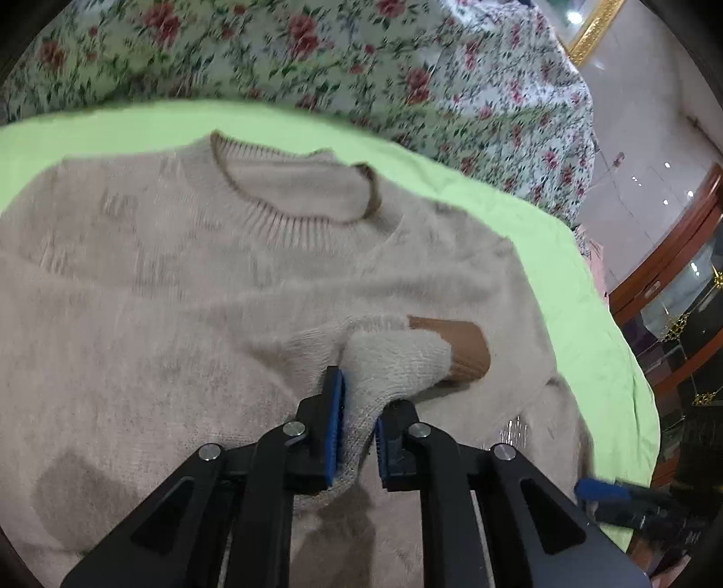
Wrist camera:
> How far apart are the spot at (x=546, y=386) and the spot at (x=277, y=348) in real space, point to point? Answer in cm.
Approximately 24.3 centimetres.
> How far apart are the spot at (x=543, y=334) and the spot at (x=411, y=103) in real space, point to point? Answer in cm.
Approximately 32.1 centimetres.
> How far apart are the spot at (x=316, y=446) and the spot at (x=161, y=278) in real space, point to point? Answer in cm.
Approximately 11.5 centimetres.
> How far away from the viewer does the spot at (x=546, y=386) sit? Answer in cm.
Approximately 21.7 centimetres.
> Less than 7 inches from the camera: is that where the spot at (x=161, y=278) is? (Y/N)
Y.
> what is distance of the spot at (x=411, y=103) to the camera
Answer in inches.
Approximately 11.4 inches.
